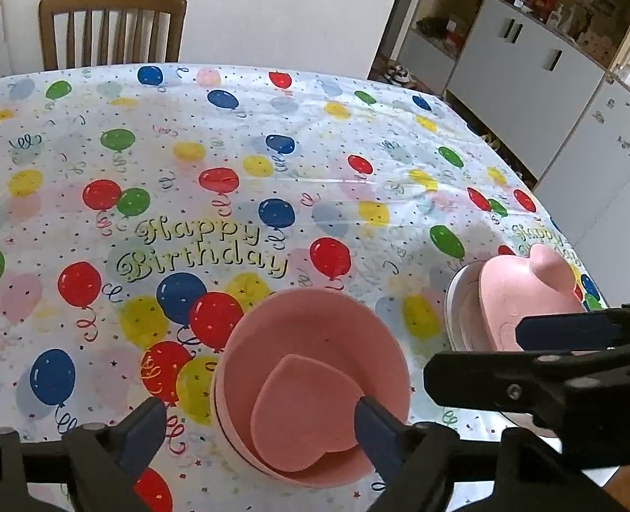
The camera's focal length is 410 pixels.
<question>How distant is point (x=463, y=97) from point (x=321, y=399) in centimetres?</question>
<answer>285.1</answer>
<question>From point (x=356, y=5), how far is point (x=140, y=305) in centimetres?</question>
<answer>138.2</answer>
<question>Depth estimate for point (x=463, y=97), please. Answer in centimetres.</question>
<answer>260.9</answer>
<question>Tell me how far into the scene point (x=128, y=394) sits, measured from the camera. Answer in centimetres.</question>
<answer>26.4</answer>
<question>Point (x=75, y=414) and point (x=128, y=394): distance in centimetres?</question>
<answer>4.3</answer>
<question>Would you say point (x=75, y=414) lies more than 10 cm from where the camera is?</question>
<answer>Yes.</answer>
<question>camera to point (x=140, y=305) distance pls
Answer in centimetres.</question>
<answer>31.5</answer>
